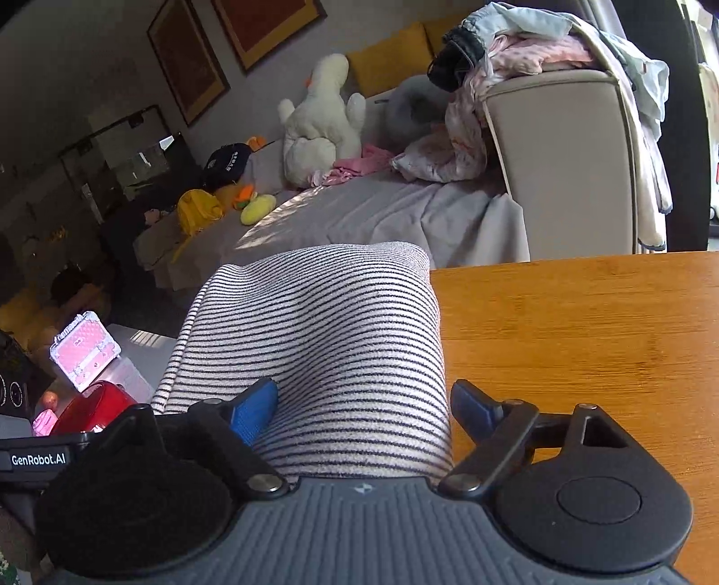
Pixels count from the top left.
- Where in the image can you see a pink case?
- (83, 356)
- Measure the straight-line distance from the spot at pixel (166, 221) to the spot at pixel (330, 125). No need to be exact.
- Approximately 1409 mm.
- Distance of the wooden table @ (584, 342) from camera < 100 mm? (yes/no)
- No.
- Depth of the spot at pixel (361, 18) from the viewer? No need to be exact.
- The camera is 1102 mm from the spot at pixel (361, 18).
- At which pixel can you see the white plush toy, and how far away, in millimetres?
- (319, 126), 1220 mm
